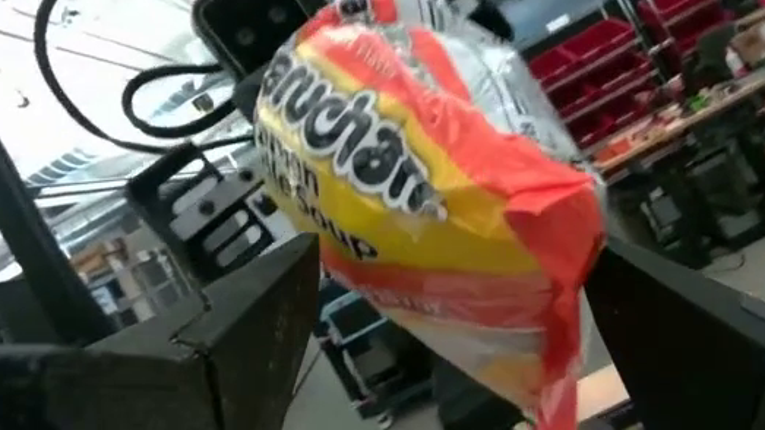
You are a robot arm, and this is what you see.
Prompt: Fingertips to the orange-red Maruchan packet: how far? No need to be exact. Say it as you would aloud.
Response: three centimetres

